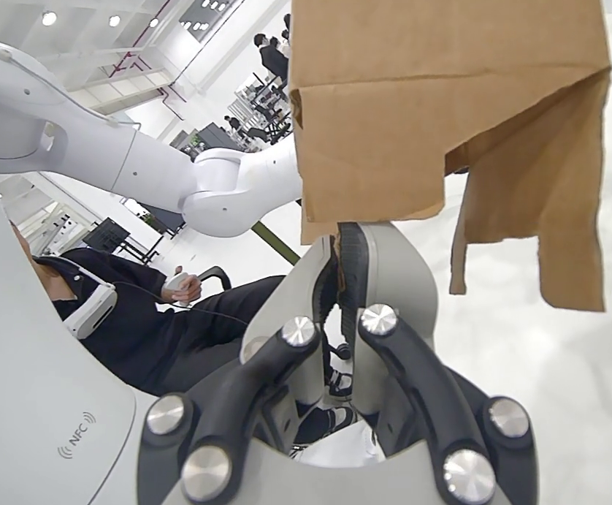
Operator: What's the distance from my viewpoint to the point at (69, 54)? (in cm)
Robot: 575.9cm.
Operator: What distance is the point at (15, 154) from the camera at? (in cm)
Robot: 42.4cm.
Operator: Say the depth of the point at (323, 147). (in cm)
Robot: 10.5cm.
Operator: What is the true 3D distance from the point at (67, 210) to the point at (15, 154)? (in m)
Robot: 6.024m.
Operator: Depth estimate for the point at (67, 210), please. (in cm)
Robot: 547.8cm.
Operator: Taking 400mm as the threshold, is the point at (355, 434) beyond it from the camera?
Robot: Yep.
